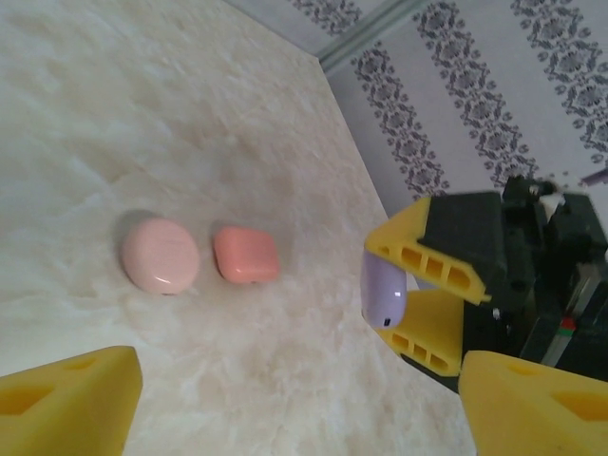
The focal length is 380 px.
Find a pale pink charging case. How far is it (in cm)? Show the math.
Location: (161, 258)
Opposite edges: (122, 256), (199, 256)
Size in pixels = 199 - 122 = 77 px
Real size: about 4.7 cm
Depth = focal length * real size / size in pixels = 380 * 4.7 / 77 = 23.2 cm
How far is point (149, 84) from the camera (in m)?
0.302
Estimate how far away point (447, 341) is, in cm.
20.4
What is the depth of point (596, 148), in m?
0.553
